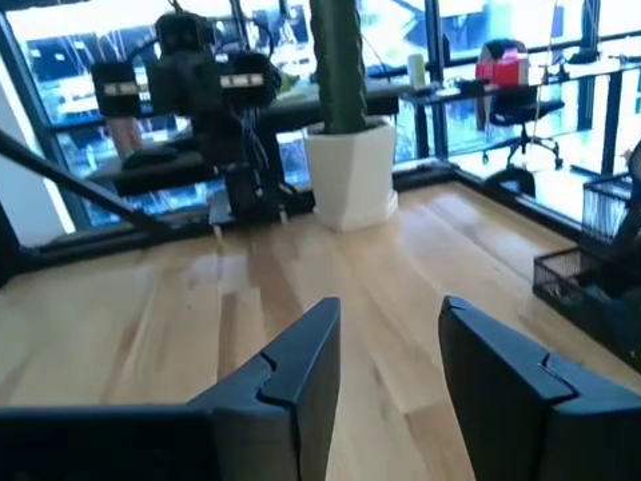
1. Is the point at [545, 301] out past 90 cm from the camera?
no
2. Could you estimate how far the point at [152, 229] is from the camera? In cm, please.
70.8 cm
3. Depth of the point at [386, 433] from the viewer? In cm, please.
29.0 cm
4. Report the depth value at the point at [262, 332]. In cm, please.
43.1 cm
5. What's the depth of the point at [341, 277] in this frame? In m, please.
0.507 m
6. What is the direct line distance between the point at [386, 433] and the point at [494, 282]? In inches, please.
8.7 in
